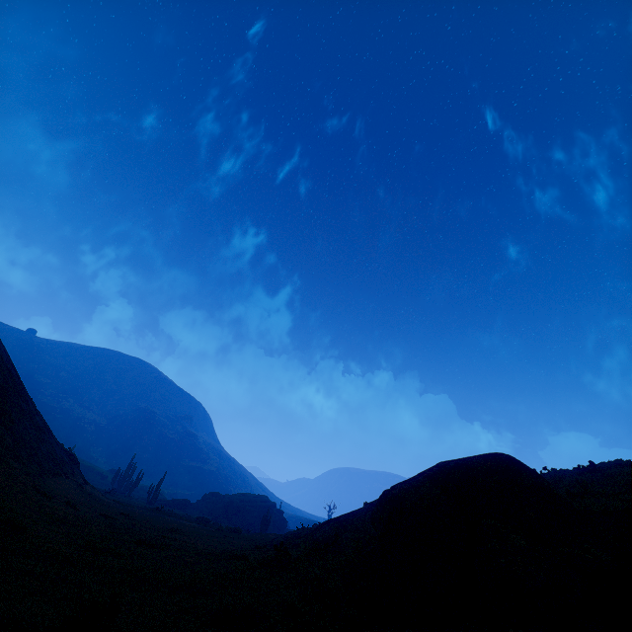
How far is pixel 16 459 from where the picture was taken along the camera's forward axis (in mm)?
12586

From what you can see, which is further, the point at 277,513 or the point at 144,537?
the point at 277,513

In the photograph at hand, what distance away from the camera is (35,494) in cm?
985

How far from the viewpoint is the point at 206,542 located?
1414cm

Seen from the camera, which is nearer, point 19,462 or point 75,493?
point 19,462

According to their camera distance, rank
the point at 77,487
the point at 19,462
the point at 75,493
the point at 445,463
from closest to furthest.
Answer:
the point at 445,463 < the point at 19,462 < the point at 75,493 < the point at 77,487

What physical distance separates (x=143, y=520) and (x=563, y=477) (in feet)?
62.8

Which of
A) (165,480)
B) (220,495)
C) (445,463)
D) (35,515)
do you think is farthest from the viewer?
(165,480)

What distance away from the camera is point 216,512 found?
4684 centimetres

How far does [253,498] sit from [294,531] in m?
39.1

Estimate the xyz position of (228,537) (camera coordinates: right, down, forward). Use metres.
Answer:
(-5.13, 13.01, 18.55)

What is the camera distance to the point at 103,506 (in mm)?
17609

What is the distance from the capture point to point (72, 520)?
30.4 ft

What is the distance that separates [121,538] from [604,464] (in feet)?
60.3

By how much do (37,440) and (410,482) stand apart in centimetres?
2109

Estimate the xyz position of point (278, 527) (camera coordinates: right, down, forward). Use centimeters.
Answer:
(-596, 3410, 5088)

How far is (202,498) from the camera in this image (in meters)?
52.0

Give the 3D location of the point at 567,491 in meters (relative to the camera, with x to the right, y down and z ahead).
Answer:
(6.54, 4.56, 8.22)

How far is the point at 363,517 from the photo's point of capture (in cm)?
1122

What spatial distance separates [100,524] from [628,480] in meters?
17.3

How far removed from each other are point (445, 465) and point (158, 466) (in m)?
90.7

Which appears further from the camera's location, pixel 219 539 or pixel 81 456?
pixel 81 456

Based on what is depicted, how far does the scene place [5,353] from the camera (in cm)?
1888
